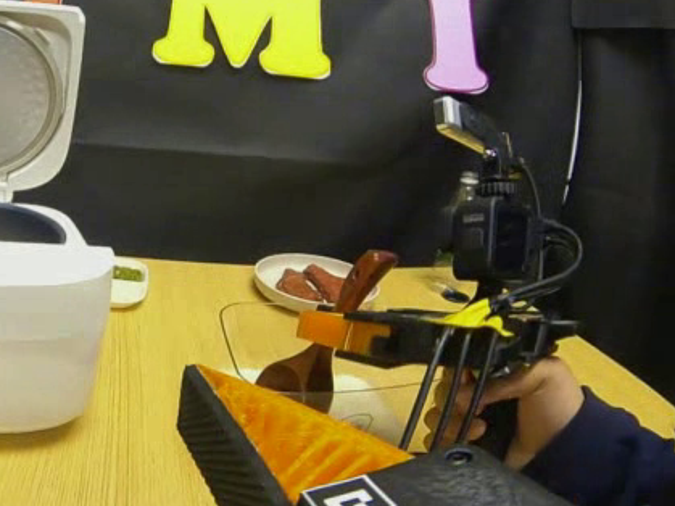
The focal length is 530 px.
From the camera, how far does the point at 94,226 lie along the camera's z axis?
0.806m

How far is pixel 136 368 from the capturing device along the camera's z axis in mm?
478

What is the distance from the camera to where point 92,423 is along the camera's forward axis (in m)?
0.379

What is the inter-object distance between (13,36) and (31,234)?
0.758 feet

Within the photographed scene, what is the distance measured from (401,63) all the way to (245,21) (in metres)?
0.320

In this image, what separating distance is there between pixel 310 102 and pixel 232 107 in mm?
146

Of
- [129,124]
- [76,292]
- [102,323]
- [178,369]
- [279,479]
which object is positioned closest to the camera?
[279,479]

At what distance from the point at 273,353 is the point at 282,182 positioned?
17.35 inches

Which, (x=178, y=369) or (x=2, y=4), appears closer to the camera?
(x=2, y=4)

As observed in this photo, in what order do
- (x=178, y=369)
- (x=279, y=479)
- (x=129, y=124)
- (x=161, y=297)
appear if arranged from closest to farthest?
(x=279, y=479)
(x=178, y=369)
(x=161, y=297)
(x=129, y=124)

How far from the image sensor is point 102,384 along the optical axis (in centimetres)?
43.5

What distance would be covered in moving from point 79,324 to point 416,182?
0.823 metres

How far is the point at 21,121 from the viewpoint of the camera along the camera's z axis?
1.402ft

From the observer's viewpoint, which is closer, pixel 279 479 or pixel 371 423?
pixel 279 479

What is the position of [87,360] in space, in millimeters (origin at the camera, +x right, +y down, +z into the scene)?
(-168, 93, 331)

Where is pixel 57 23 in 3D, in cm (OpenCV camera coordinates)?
(-25.5, -25.2, 39.1)

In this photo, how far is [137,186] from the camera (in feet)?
2.685

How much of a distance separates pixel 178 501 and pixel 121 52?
2.460 feet

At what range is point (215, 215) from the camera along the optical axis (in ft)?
2.953

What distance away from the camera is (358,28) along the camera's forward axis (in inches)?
35.21

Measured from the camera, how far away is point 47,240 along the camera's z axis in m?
0.429

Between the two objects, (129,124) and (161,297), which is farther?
(129,124)

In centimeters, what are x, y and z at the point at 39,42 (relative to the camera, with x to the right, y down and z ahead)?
(-27.5, -23.1, 39.2)
